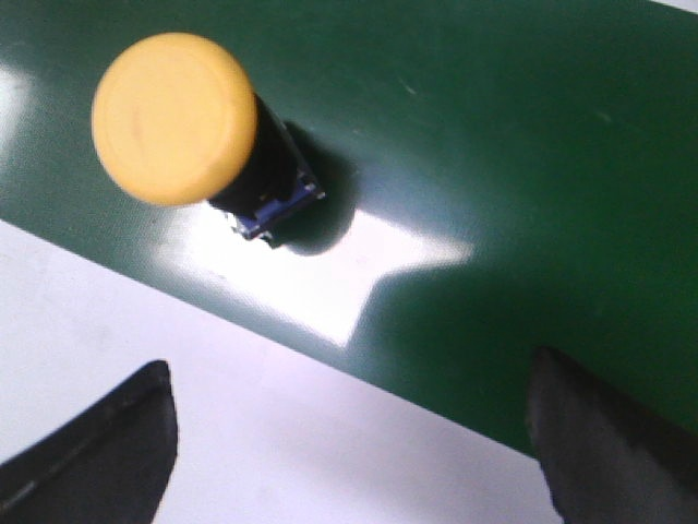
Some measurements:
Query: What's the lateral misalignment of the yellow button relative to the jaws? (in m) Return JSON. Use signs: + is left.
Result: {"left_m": 0.037}
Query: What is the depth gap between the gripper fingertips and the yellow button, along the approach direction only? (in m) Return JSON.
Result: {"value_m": 0.011}
